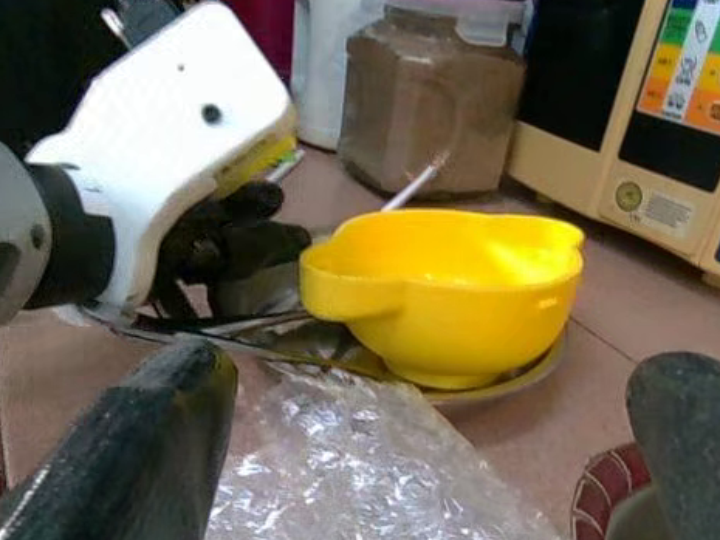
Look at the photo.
Determine the physical width of the yellow bowl at column 445, row 296.
A) 8 cm
B) 11 cm
=> B
please estimate depth for the yellow bowl at column 445, row 296
A) 22 cm
B) 32 cm
=> A
